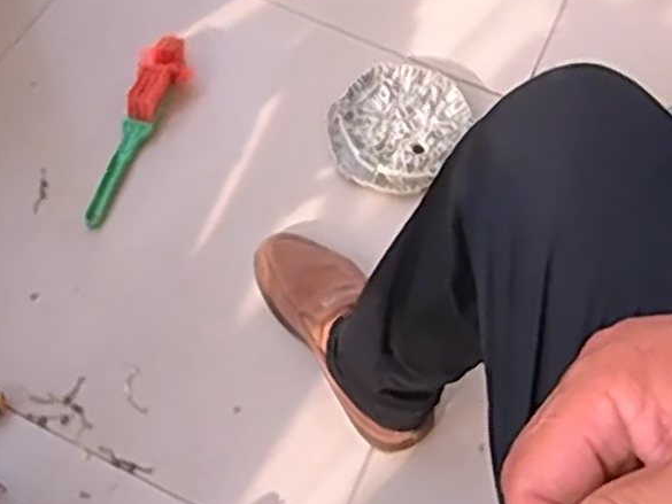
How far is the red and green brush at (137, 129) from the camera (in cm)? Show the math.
Opposite edges: (168, 35), (100, 228)
Real size across the view ≈ 23.2 cm
Apparent size = √((168 - 100)² + (228 - 35)²) = 205 px
Focal length ≈ 830 px
Depth = focal length × real size / apparent size = 830 × 23.2 / 205 = 93.9 cm
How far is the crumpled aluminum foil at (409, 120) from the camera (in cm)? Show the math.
Opposite edges: (326, 123), (473, 122)
Real size across the view ≈ 17.2 cm
Apparent size = √((473 - 326)² + (123 - 122)²) = 147 px
Depth = focal length × real size / apparent size = 830 × 17.2 / 147 = 97.1 cm
